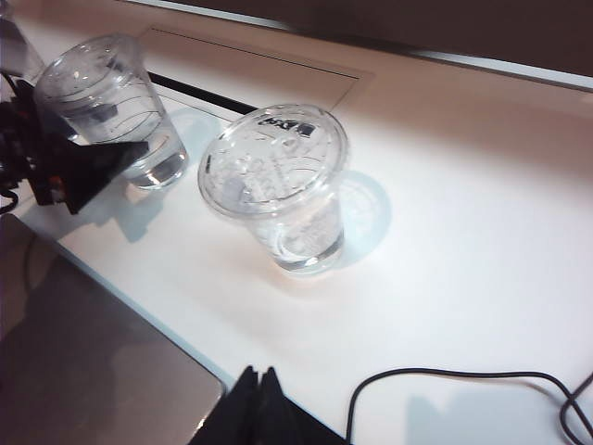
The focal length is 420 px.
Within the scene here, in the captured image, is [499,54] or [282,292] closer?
[282,292]

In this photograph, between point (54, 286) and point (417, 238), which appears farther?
point (54, 286)

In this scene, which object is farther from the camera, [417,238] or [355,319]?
[417,238]

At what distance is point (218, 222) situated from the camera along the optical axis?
38.4cm

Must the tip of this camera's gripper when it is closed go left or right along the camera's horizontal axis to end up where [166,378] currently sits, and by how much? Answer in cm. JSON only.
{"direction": "left", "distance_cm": 8.3}

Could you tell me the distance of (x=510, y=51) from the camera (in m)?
0.372

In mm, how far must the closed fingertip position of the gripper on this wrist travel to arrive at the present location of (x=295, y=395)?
199

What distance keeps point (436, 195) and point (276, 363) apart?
7.16 inches

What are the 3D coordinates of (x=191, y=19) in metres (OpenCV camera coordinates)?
(-0.164, -0.298, 0.627)

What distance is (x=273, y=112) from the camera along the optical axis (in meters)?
0.283

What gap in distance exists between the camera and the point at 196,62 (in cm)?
55.4

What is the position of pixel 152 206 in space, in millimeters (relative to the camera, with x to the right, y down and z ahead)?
(-148, -15, 417)

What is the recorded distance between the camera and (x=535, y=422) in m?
0.238

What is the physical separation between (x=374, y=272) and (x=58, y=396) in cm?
24.3

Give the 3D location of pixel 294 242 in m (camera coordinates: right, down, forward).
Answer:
(-0.005, 0.014, 0.279)

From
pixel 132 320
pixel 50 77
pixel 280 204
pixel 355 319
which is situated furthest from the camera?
pixel 50 77

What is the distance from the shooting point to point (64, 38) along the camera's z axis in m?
0.705

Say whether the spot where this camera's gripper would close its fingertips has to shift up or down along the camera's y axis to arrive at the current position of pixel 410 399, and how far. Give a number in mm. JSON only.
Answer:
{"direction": "down", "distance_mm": 72}

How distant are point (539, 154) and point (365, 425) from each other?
0.815 ft

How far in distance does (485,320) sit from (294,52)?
0.379 metres

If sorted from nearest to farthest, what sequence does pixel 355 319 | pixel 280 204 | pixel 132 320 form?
pixel 280 204 < pixel 355 319 < pixel 132 320

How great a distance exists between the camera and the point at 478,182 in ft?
1.114

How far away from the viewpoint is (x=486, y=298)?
0.285 metres

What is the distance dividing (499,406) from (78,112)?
363 millimetres

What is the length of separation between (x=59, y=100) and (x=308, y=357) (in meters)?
0.278

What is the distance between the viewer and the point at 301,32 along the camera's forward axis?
525 mm

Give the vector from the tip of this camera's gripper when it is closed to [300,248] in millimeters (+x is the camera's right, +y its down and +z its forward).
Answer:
(8, -18, 192)
